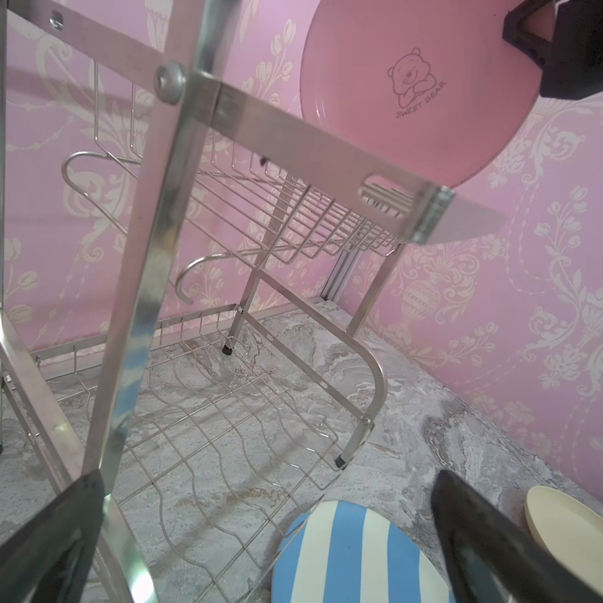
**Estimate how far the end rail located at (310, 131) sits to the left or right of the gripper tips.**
1.1cm to the right

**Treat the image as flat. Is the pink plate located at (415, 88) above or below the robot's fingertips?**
above

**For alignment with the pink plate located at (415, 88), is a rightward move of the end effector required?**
yes

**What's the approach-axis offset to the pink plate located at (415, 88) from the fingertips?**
around 29.0cm

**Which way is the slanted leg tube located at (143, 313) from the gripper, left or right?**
left

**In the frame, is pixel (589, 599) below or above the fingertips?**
below

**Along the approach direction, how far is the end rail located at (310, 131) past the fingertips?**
around 2.7cm

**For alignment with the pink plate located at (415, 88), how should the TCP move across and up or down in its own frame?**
13.9cm to the right, 10.7cm up

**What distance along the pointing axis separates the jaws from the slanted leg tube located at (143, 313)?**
around 3.5cm

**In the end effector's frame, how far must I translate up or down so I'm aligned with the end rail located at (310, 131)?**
8.4cm up

